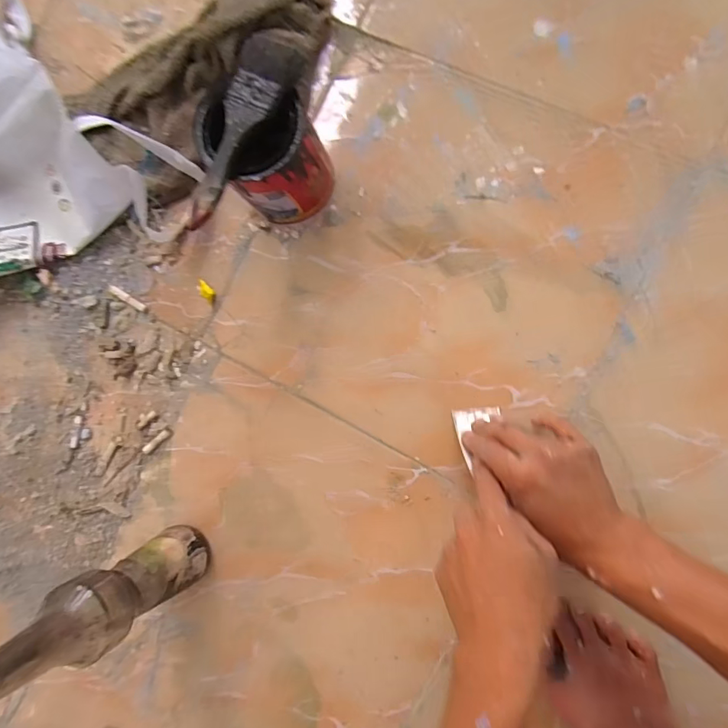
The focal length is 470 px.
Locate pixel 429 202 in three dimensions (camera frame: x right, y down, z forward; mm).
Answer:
(73, -178, 520)

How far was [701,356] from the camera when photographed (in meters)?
0.47

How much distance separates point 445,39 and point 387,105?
0.10m

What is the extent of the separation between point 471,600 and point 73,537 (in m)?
0.49

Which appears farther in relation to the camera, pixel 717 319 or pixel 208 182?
pixel 717 319

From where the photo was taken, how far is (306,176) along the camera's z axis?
1.523 feet

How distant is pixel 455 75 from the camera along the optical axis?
52.5cm

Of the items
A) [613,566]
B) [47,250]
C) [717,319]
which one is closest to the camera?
[613,566]

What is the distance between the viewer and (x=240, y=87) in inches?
16.37

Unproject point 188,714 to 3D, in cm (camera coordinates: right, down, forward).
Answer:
(-20.3, 40.7, 54.7)

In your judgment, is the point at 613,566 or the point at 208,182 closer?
the point at 613,566

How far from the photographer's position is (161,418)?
56.3cm

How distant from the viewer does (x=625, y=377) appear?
480 millimetres

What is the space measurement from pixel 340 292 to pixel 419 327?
98 millimetres

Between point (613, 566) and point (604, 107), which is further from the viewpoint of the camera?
point (604, 107)

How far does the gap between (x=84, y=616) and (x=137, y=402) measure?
0.26 m

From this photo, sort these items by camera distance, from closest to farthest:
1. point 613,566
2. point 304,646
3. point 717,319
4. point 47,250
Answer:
1. point 613,566
2. point 717,319
3. point 304,646
4. point 47,250

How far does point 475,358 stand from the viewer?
50.3 centimetres

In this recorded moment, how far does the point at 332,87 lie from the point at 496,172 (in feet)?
0.70

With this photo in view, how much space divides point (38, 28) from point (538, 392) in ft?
2.53

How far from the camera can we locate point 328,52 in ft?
1.79

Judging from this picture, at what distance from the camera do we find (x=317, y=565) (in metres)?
0.52

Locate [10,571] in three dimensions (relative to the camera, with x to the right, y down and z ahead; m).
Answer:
(-0.438, 0.257, 0.584)
